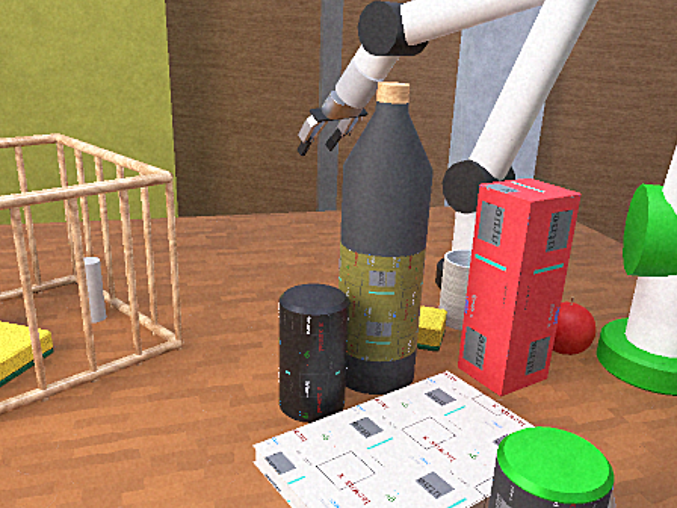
Prompt: How far is the box at [516, 281] from point [561, 227] (mm)?
Response: ~72 mm

Prompt: distance from point [587, 242] to the can at [313, 351] (mm)?
Response: It's about 769 mm.

Prompt: How far is point [354, 415] from where the picture was taken (mm)?
Response: Looks like 590 mm.

Prompt: The box at [516, 281] is how far from the camera (mm)?
Response: Somewhere near 614 mm.

Prompt: I'm trying to tell which is farther from the camera, point [587, 242] or point [513, 245].
Response: Looks like point [587, 242].

Prompt: Let me know the depth of the can at [313, 351]. Answer in mm.
Response: Looks like 576 mm.

Prompt: Let me check the distance from point [304, 295] to point [513, 245]. Answer in mm.
Response: Looks like 210 mm.

Prompt: Estimate the true distance between point [658, 269] and point [53, 419]. Answer in mm.
Response: Just about 624 mm.

